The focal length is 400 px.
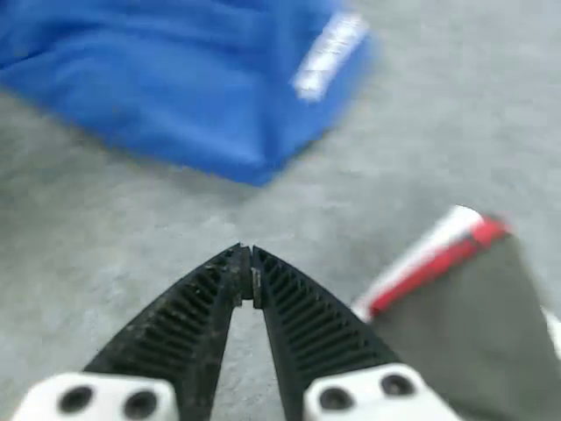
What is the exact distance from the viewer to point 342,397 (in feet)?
0.248

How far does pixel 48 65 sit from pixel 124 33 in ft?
0.136

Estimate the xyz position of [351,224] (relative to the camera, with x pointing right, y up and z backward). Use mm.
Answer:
(50, -13, -262)

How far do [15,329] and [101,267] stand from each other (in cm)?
6.0

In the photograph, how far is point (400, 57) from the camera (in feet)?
0.814

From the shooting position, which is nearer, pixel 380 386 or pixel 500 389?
pixel 380 386

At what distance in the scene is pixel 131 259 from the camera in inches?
9.30

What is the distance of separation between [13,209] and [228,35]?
15.2cm

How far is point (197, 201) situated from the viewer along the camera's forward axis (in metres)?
0.238

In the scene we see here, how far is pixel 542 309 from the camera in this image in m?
0.246

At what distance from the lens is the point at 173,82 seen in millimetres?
218

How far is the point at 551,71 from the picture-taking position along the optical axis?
27.7 cm

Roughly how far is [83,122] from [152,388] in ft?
0.584

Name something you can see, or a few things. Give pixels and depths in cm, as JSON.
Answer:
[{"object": "folded garment", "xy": [434, 258], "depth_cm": 25.6}]

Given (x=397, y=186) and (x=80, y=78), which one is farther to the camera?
(x=397, y=186)

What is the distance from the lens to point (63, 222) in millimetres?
225

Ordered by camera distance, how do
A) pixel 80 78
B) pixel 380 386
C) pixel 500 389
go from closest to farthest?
pixel 380 386 → pixel 80 78 → pixel 500 389

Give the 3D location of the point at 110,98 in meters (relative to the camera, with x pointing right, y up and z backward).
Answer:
(-0.085, 0.055, -0.208)
